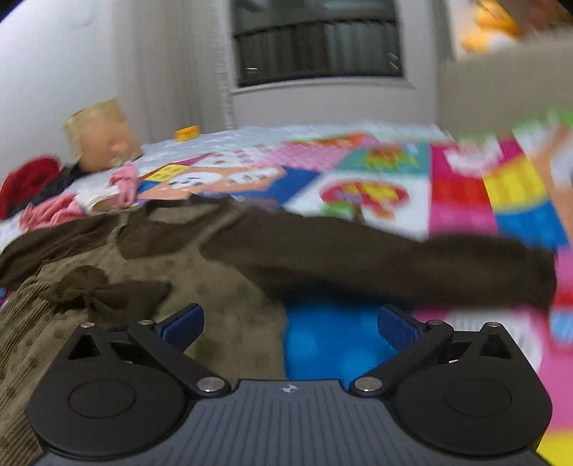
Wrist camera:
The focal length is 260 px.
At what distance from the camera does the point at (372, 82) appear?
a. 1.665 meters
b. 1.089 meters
a
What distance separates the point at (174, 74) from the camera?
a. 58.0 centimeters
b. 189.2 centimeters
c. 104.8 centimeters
b
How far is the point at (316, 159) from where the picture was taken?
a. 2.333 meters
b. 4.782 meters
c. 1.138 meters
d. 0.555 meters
d
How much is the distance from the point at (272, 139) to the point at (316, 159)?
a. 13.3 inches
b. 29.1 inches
a
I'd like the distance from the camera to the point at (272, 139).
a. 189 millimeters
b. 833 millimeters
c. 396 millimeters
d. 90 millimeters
b
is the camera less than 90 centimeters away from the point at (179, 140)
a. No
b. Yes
a
